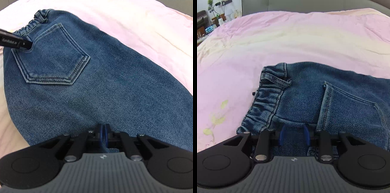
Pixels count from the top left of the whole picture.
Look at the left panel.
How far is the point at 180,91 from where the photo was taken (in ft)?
0.482

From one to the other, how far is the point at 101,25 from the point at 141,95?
0.210 meters

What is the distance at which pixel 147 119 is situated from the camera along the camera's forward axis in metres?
0.135

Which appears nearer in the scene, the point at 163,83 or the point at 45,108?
the point at 45,108

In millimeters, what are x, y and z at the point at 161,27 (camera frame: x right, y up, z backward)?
(211, 236, -270)

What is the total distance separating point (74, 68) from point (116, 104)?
0.078 metres

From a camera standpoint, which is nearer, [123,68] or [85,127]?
[85,127]

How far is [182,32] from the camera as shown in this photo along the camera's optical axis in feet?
0.938

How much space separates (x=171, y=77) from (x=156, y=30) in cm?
20.0

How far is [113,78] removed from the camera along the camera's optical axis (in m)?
0.156

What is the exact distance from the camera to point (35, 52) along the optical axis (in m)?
0.158

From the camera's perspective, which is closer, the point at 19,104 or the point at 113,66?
the point at 19,104

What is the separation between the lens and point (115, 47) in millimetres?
179

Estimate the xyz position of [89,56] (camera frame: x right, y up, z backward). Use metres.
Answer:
(-0.011, 0.063, -0.167)

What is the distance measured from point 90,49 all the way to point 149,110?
13.4cm

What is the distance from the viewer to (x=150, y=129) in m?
0.130

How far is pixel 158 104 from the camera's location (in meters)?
0.142
